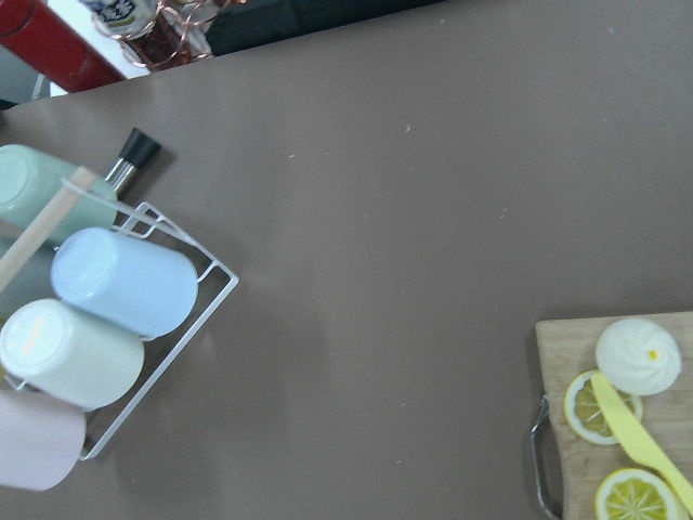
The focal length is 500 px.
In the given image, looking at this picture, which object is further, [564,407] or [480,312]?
[480,312]

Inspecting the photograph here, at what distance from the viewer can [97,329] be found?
37.7 cm

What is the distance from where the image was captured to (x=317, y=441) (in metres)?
0.432

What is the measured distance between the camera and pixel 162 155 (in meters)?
0.524

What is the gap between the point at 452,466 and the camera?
1.340ft

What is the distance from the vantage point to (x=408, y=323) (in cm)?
44.5

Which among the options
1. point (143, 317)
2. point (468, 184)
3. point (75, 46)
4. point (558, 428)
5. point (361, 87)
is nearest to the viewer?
point (558, 428)

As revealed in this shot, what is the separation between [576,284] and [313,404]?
0.250m

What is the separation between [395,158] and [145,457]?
0.358 m

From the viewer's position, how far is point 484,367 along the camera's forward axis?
1.391 ft

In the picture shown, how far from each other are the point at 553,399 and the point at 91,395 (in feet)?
1.158

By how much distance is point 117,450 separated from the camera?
1.492 feet

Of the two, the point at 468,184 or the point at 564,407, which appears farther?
the point at 468,184

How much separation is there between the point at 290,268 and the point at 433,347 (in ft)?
0.491

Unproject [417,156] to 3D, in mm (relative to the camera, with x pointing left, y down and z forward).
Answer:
(-68, -102, 483)

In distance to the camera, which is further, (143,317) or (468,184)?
(468,184)

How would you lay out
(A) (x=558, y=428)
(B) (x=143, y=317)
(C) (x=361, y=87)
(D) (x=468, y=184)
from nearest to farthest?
(A) (x=558, y=428), (B) (x=143, y=317), (D) (x=468, y=184), (C) (x=361, y=87)

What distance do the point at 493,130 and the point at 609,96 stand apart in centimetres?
11.1

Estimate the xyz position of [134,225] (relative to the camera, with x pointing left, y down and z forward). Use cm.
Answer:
(21.3, -3.7, 50.7)

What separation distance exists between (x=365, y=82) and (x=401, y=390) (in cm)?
30.4

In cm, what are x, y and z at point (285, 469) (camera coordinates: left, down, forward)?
(5.3, 17.7, 43.0)

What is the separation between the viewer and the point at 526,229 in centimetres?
45.2

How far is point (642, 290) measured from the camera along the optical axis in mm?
425
